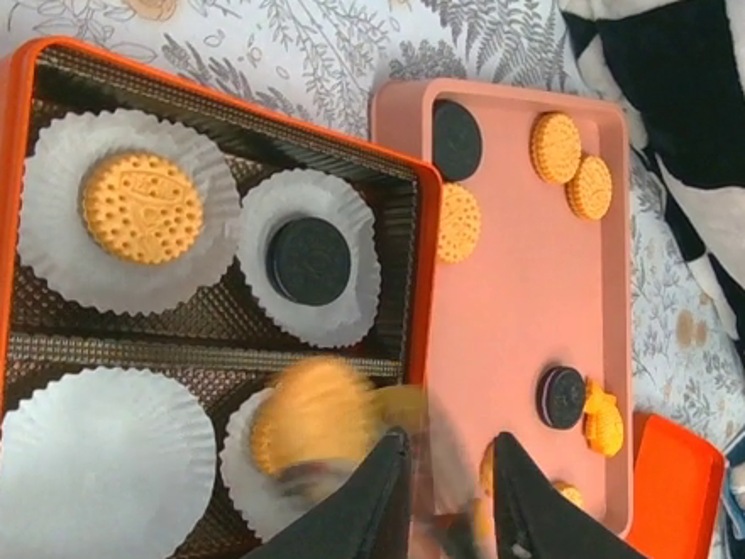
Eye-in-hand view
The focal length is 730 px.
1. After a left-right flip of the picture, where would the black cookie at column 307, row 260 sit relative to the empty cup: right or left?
Left
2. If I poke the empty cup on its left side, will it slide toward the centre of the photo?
Yes
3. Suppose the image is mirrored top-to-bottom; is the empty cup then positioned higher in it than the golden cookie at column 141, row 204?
Yes
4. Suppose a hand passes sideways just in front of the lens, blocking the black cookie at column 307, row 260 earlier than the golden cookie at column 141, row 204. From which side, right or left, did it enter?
Right
